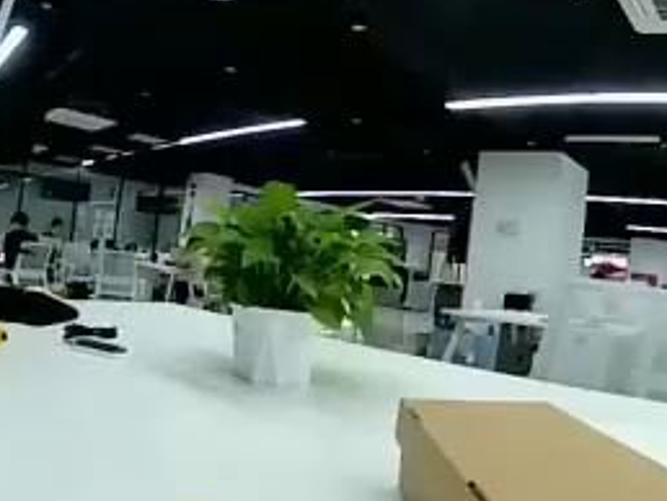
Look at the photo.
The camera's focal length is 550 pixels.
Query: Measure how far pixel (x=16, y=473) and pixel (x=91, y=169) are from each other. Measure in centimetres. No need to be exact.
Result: roughly 573 cm
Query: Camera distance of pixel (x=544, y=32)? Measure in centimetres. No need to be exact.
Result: Roughly 299 cm from the viewpoint.
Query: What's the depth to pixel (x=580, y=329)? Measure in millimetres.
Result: The camera is 1163 mm from pixel (x=580, y=329).
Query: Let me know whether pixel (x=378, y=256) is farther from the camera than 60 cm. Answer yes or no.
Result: Yes.
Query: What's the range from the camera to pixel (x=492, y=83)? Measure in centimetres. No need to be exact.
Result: Roughly 388 cm.
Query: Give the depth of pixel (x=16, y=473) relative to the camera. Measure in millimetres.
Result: Maybe 399 mm.
